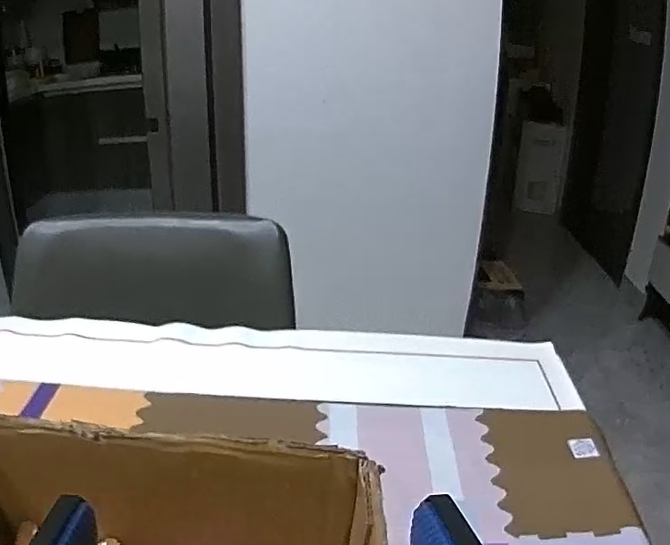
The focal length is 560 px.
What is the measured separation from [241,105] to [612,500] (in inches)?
44.21

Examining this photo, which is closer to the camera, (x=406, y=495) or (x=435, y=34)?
(x=406, y=495)

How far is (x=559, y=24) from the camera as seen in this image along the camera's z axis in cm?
318.8

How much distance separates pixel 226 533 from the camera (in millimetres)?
282

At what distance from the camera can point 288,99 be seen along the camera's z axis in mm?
1260

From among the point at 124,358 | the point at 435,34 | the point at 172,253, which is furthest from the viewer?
the point at 435,34

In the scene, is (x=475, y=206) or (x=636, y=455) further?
(x=636, y=455)

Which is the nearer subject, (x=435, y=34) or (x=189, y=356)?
(x=189, y=356)

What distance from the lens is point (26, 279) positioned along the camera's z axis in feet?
2.153

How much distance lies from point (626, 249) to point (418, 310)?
1.638 meters

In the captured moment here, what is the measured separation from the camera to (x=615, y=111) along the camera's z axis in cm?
269.3

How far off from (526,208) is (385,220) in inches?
91.26

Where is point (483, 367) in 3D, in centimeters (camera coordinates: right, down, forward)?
(16.6, 10.0, 60.2)

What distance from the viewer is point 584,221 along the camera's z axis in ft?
10.141

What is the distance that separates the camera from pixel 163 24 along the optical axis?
1.400m

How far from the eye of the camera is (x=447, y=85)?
1.244 m

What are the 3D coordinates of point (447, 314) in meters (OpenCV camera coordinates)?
(0.306, 0.108, 1.501)

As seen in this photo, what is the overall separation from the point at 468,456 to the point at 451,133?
0.971 meters

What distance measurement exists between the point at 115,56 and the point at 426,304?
2.817m

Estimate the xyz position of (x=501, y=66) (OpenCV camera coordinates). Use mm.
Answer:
(398, -486, 1220)

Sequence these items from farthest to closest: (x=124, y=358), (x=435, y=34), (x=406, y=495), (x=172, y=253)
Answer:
(x=435, y=34) → (x=172, y=253) → (x=124, y=358) → (x=406, y=495)

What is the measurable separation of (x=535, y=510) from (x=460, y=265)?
1.061m

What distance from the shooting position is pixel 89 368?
556 millimetres
